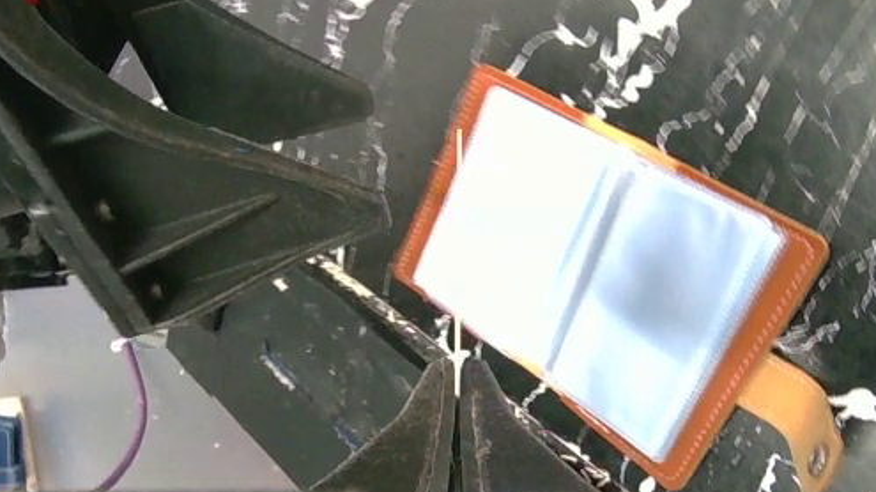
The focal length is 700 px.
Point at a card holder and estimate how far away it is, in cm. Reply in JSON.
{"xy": [639, 285], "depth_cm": 24.7}
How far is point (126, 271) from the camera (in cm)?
19.4
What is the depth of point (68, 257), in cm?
18.7
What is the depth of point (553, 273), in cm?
27.2
